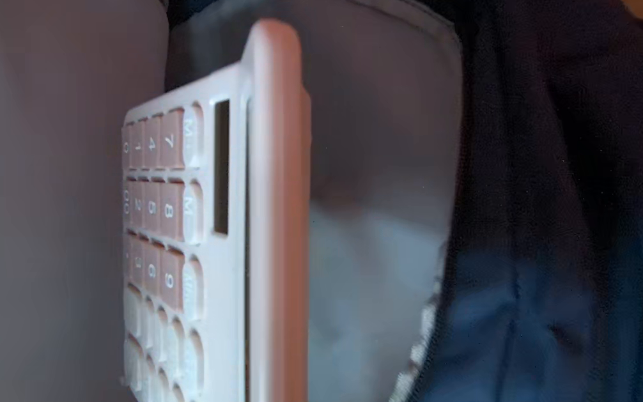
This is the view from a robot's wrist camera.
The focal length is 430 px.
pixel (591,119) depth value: 7 inches.
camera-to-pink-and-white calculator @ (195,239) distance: 5 inches.
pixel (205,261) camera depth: 4 inches.
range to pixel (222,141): 4 inches.
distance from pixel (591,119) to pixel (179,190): 6 inches.
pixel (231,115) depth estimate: 4 inches.
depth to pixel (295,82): 3 inches.
